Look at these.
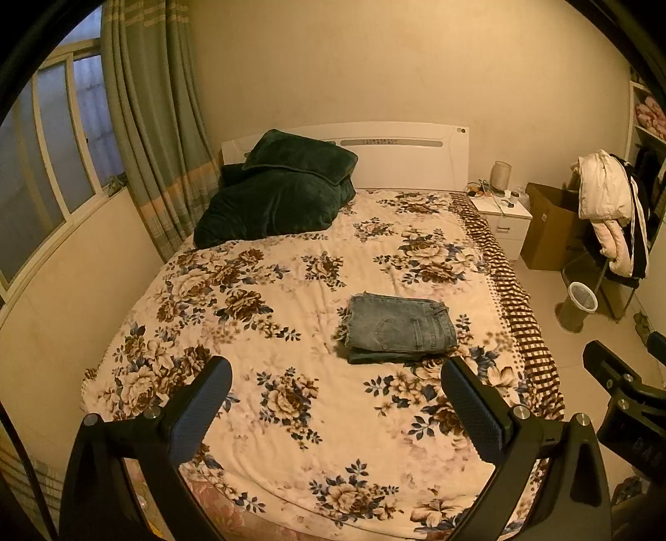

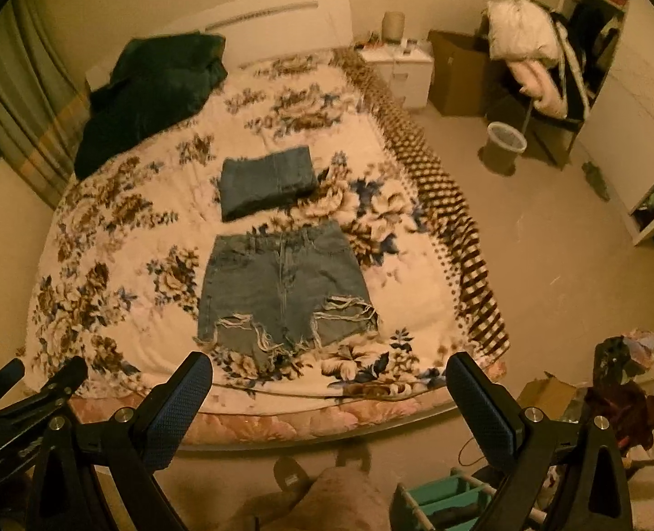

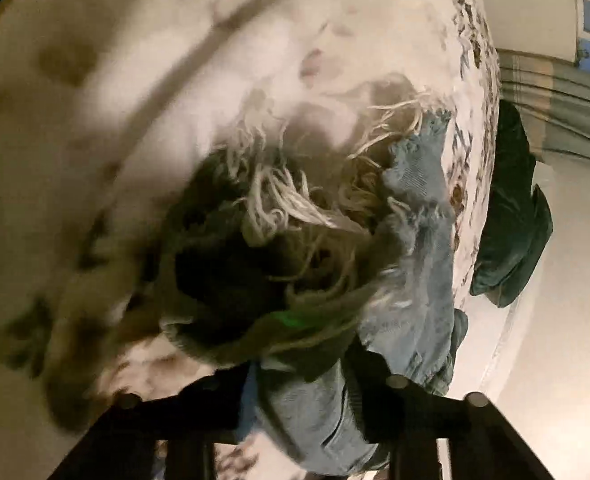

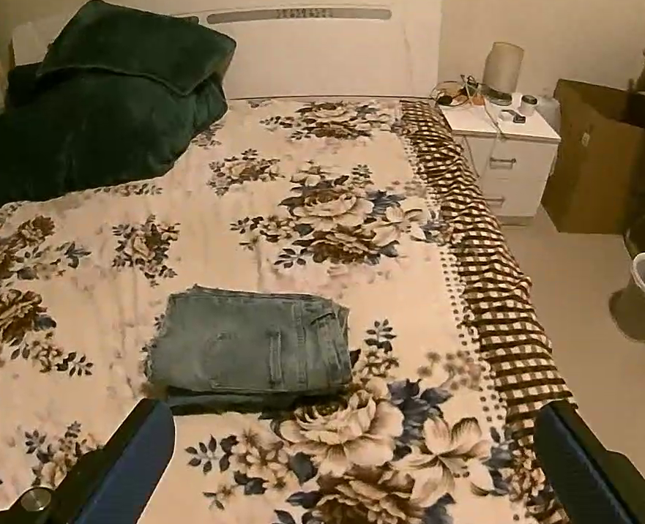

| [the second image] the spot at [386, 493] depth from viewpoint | 77.6 cm |
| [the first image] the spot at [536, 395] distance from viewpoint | 51.5 cm |
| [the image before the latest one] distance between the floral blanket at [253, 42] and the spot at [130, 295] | 14.1 cm |
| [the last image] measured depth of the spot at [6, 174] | 114.0 cm |
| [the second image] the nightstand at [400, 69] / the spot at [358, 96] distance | 68.2 cm |
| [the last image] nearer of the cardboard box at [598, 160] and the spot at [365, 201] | The spot at [365, 201] |
